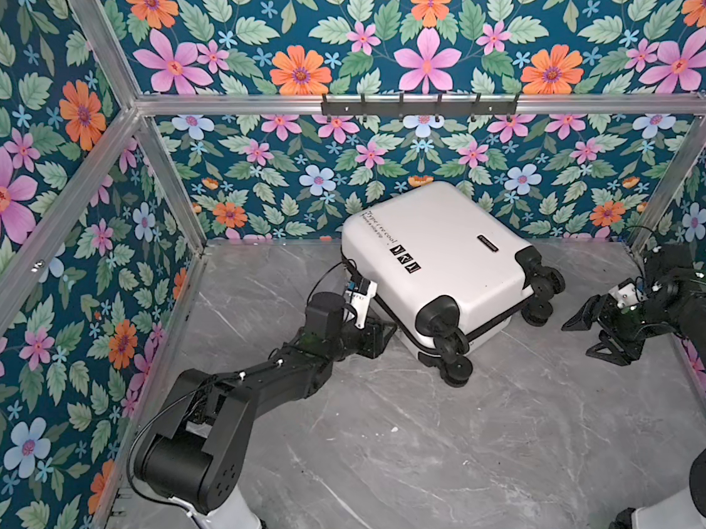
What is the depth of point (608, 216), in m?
1.209
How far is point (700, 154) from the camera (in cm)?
101.7
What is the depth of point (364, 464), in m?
0.861
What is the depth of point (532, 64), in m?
0.899
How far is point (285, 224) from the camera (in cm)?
121.6
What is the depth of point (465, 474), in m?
0.855
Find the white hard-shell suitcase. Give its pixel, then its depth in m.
(438, 262), 0.901 m
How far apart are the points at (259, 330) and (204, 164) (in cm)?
41.1
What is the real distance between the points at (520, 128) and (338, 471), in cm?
80.9
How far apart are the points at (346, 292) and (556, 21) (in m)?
0.621
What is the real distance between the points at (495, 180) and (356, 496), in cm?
76.8
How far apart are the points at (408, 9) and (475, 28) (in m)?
0.128
